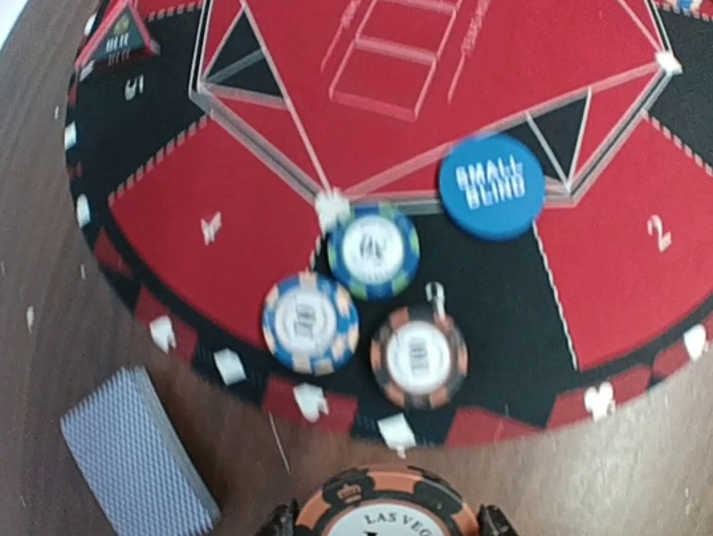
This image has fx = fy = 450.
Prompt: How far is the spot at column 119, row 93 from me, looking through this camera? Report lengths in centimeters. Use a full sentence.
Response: In this image, the depth of the spot at column 119, row 93 is roughly 24.0 centimeters.

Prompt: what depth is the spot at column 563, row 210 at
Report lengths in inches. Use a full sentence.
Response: Relative to the camera, the spot at column 563, row 210 sits at a depth of 7.5 inches.

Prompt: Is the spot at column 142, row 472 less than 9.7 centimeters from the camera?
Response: No

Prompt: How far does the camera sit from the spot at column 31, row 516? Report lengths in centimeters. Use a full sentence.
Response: Relative to the camera, the spot at column 31, row 516 sits at a depth of 21.4 centimeters.

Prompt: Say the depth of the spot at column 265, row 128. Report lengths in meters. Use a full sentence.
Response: The spot at column 265, row 128 lies at roughly 0.219 meters from the camera.

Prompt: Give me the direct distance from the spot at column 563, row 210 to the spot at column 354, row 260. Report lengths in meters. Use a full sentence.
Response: From the spot at column 563, row 210 to the spot at column 354, row 260 it is 0.099 meters.

